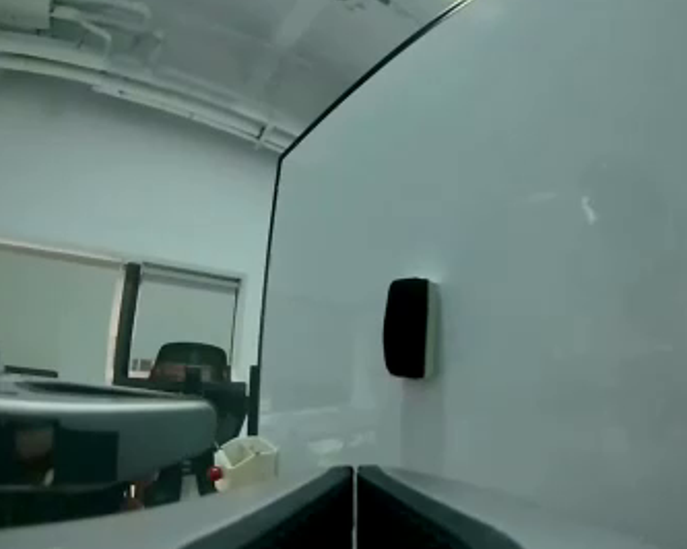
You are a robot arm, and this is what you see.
### closer to camera: point (x=279, y=389) or the eraser near (x=405, y=331)?
the eraser near (x=405, y=331)

### Please give distance of point (x=110, y=461) from point (x=192, y=207).
approx. 93.6 inches

### how far away is the eraser near (x=405, y=331) from point (x=227, y=83)
approx. 106.4 inches

### What's the straight distance from point (x=312, y=335) over to point (x=279, y=389)?
approx. 6.2 inches

### Could you estimate how much farther point (x=312, y=335) is from the camera than point (x=558, y=174)?
approx. 10.5 inches

### Using depth, how far is point (x=595, y=450) from point (x=558, y=174)?
approx. 9.6 inches

